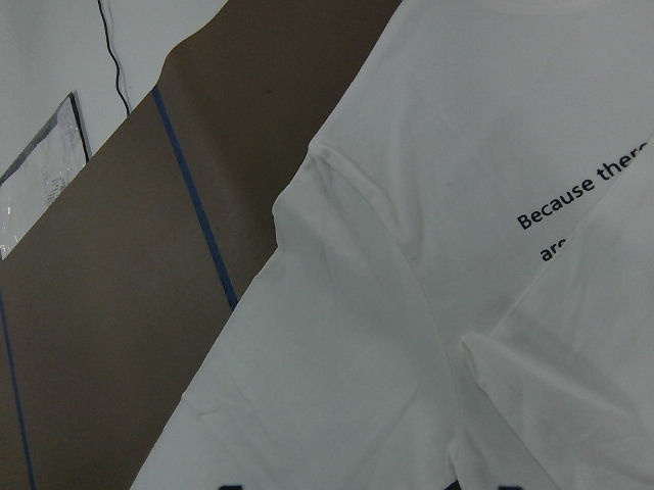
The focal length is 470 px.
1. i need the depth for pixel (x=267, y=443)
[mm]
Around 386 millimeters.
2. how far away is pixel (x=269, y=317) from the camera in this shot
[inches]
About 15.6 inches.
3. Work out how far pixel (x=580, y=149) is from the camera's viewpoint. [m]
The depth is 0.279 meters.
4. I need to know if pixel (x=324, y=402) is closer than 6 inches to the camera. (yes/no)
No.
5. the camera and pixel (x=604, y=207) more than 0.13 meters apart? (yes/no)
Yes.
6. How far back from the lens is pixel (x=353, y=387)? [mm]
I'd say 348 millimeters.
